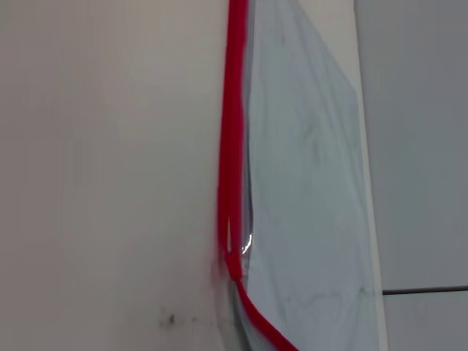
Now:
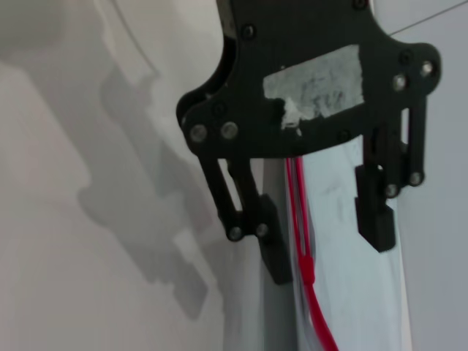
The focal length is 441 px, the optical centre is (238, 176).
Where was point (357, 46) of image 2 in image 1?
out of view
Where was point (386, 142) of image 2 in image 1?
out of view
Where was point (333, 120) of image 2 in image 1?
out of view
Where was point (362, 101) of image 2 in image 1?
out of view
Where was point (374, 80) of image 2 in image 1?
out of view
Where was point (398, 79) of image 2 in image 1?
out of view
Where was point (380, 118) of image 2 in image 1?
out of view
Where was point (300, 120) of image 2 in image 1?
out of view
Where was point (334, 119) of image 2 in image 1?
out of view
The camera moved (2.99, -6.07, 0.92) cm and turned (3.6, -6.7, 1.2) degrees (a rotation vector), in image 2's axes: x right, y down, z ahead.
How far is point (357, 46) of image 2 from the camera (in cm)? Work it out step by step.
In image 1: out of view, so can't triangulate
Depth ≈ 12.8 cm
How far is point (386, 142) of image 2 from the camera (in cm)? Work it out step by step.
In image 1: out of view, so can't triangulate
Depth ≈ 14.7 cm
